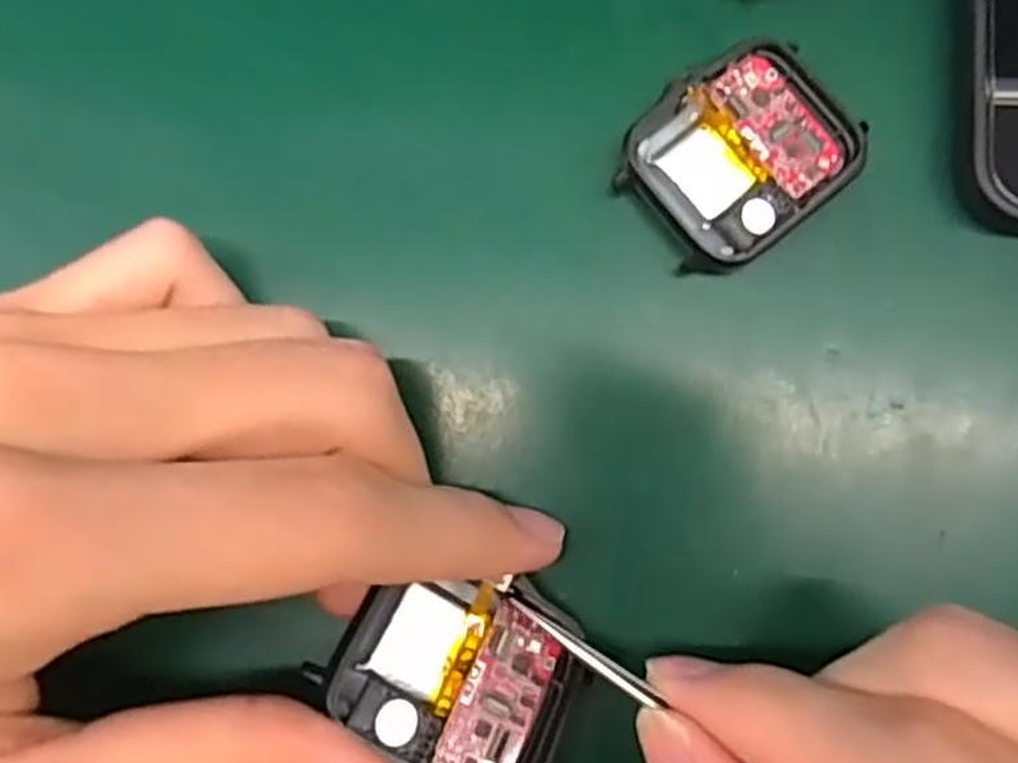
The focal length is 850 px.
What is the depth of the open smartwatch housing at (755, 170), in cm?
18.1
